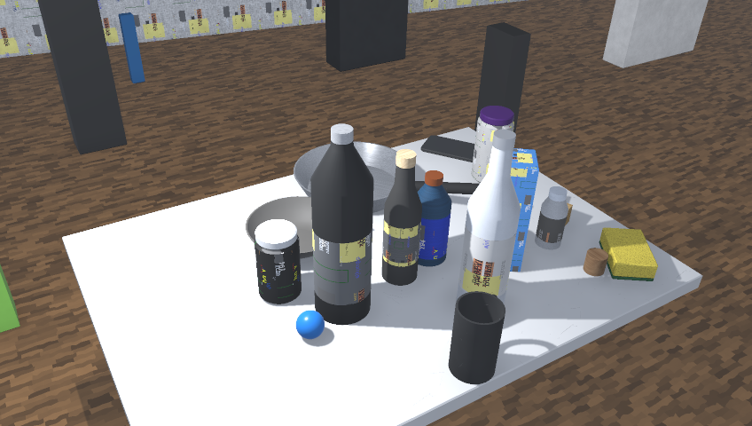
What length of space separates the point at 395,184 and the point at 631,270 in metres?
0.433

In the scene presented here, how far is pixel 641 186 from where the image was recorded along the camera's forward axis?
102.00 inches

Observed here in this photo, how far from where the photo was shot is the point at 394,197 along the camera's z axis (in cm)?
101.4

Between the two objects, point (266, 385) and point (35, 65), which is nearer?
point (266, 385)

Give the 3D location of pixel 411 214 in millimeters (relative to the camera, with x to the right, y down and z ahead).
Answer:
(54, 2, 1016)

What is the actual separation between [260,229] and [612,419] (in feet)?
3.656

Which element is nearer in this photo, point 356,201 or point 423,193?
point 356,201

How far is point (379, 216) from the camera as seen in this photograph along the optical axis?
1.261 m

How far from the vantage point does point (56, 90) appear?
10.524 feet

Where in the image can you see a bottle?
(342, 231)

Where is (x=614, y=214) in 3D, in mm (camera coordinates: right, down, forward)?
(877, 5, 2422)

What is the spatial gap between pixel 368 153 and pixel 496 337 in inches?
24.94

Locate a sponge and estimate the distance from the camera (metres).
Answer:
[628, 255], 1.120 metres

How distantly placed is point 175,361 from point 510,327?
0.500 m

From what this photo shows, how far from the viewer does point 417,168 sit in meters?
1.417

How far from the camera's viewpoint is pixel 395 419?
0.866 m

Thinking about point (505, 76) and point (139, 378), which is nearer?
point (139, 378)

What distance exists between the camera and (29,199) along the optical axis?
2.408 metres

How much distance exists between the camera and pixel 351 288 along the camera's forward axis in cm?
97.3
